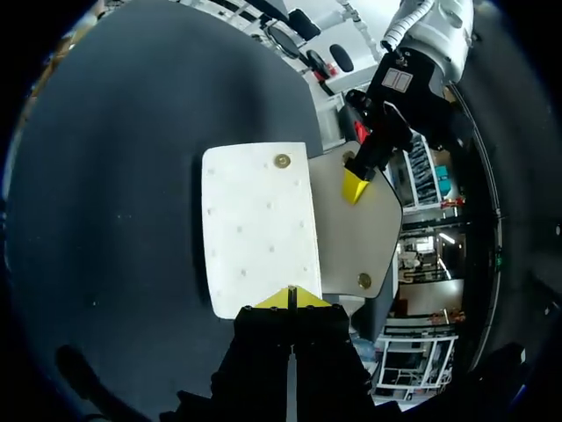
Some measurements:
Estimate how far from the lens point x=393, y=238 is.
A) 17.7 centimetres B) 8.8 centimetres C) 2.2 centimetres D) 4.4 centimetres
A

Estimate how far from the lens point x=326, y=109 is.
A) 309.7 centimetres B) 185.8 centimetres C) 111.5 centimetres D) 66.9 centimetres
C

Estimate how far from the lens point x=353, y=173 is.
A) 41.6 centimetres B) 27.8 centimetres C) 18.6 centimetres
C

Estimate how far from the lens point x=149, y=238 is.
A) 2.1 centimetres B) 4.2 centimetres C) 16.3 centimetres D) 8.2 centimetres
C

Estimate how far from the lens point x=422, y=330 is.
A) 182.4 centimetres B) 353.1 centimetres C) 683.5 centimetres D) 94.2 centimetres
A

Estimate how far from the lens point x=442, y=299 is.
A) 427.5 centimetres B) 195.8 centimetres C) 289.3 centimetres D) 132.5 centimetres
C

